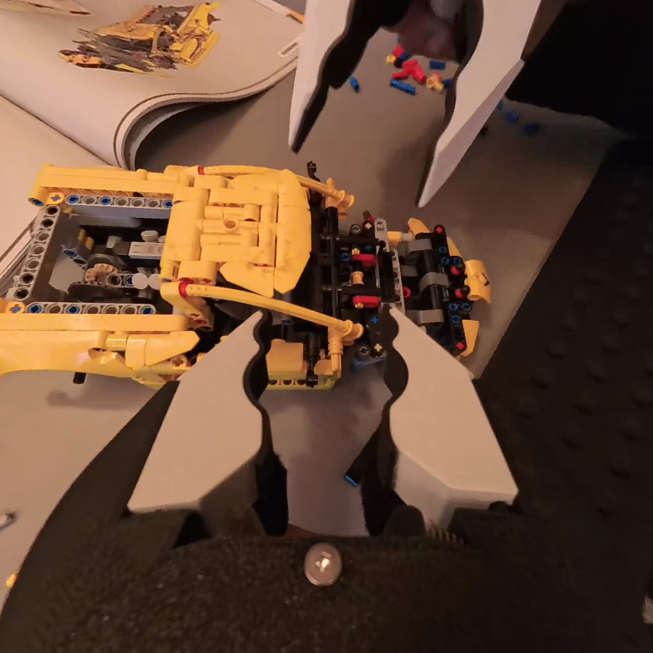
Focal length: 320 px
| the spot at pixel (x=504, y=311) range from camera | 0.217 m |
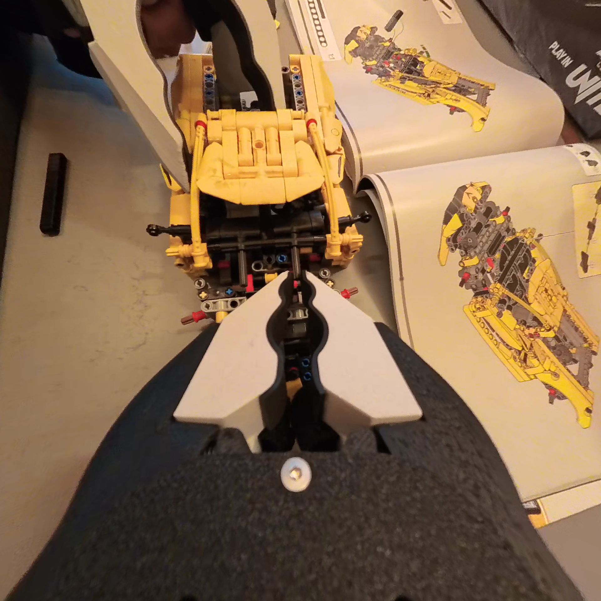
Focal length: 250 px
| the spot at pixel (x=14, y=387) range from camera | 0.159 m |
